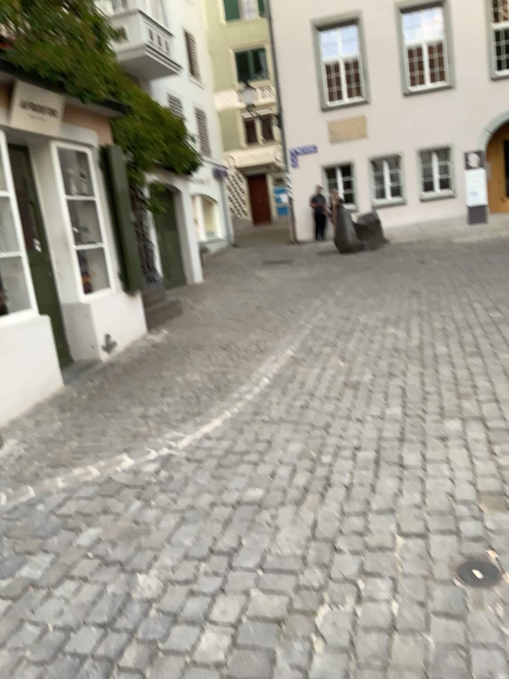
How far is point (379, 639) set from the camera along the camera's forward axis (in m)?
1.90

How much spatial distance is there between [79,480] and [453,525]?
2.10m

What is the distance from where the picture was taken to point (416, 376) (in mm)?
4453

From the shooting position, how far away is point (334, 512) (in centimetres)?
267

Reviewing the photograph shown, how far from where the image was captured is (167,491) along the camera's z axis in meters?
3.10

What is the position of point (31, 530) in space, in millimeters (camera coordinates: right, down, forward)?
(-1126, 971, 2846)

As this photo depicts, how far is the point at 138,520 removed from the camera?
2.82m

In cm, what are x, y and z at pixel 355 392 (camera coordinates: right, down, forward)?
(75, 42, 427)

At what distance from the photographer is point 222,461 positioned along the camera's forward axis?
11.1 ft

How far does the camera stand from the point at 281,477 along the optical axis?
10.1 feet

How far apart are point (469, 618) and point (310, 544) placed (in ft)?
2.33

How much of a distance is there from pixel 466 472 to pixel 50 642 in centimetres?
206

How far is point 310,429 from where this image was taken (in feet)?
12.1

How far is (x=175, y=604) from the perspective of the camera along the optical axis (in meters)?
2.18

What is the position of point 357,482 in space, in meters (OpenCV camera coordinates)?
(0.53, 0.75, 2.91)

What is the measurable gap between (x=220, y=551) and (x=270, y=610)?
17.7 inches

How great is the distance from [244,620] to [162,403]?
268 centimetres
